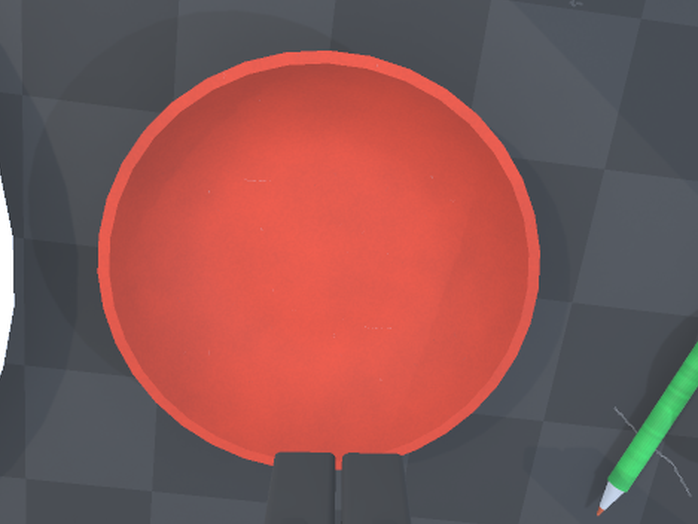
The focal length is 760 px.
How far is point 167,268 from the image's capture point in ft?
0.718

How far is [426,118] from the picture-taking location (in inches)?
7.93

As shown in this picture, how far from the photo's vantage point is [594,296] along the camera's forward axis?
0.779ft

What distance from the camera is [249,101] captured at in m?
0.200

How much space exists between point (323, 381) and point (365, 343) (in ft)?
0.058

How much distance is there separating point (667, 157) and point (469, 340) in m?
0.079

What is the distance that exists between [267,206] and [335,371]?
2.18 inches

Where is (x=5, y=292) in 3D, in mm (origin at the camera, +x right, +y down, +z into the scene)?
(-95, 8, 209)

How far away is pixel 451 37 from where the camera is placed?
0.213 m

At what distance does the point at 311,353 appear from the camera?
236 mm

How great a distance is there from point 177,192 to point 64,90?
0.142 feet

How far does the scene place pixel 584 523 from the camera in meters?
0.263

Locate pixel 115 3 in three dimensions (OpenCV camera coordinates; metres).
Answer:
(-0.063, -0.070, 0.208)

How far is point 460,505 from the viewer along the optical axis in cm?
25.9
